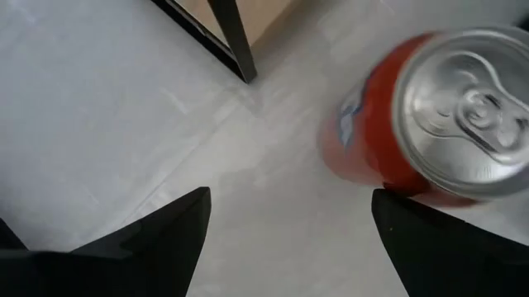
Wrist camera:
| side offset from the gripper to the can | right: 3.9 cm |
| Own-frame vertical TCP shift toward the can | up |
